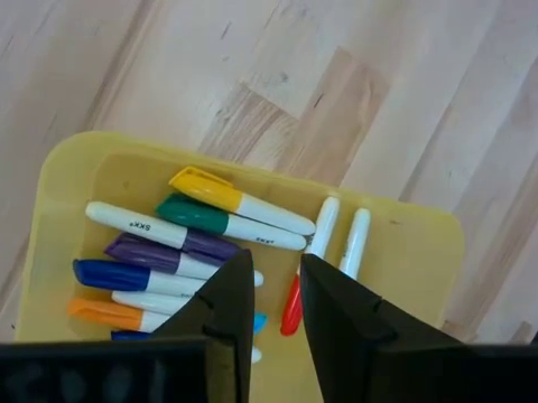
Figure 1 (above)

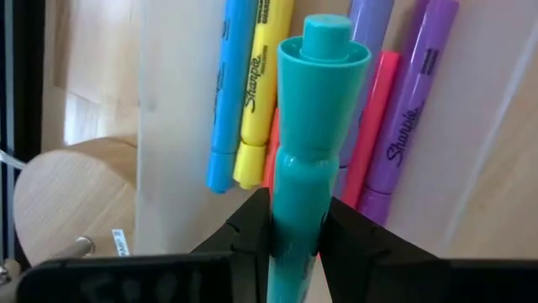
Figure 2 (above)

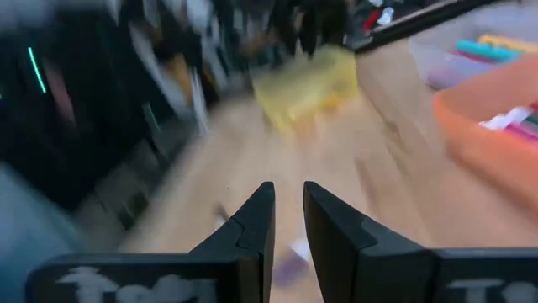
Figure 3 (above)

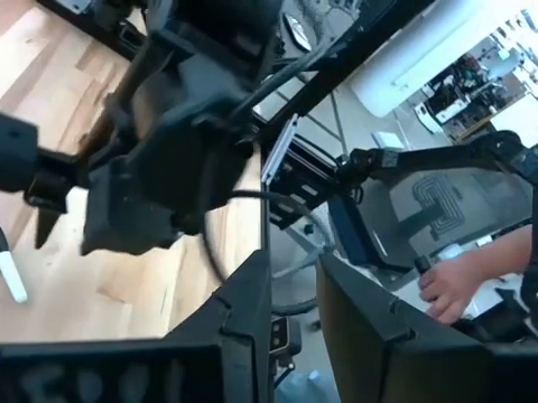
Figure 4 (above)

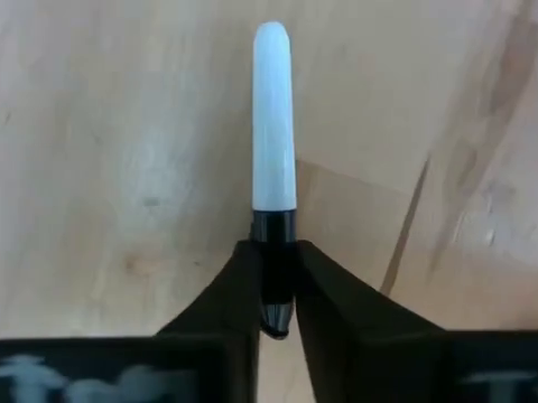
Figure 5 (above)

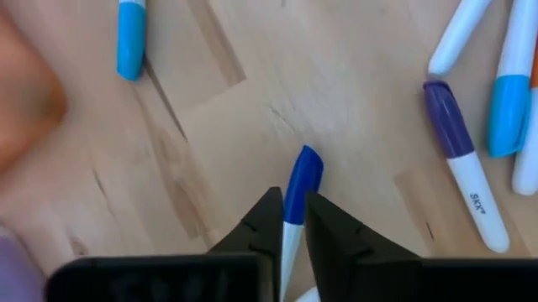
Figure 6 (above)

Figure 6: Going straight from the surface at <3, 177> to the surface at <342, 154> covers 191 millimeters.
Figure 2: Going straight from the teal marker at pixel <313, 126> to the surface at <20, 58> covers 234 millimeters.
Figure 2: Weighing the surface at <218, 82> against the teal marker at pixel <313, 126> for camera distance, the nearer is the teal marker at pixel <313, 126>.
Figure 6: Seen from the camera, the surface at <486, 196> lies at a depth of 127 millimeters.
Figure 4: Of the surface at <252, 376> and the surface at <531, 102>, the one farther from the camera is the surface at <531, 102>.
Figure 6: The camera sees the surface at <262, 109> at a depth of 143 millimeters.
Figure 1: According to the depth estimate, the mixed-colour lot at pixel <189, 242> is 186 millimeters from the camera.
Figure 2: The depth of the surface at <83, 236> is 189 millimeters.
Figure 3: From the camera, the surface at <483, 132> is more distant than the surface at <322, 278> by 126 millimeters.
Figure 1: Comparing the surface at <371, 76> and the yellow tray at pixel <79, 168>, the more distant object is the surface at <371, 76>.
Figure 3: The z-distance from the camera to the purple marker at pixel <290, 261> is 260 millimeters.
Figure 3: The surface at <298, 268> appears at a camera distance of 250 millimeters.
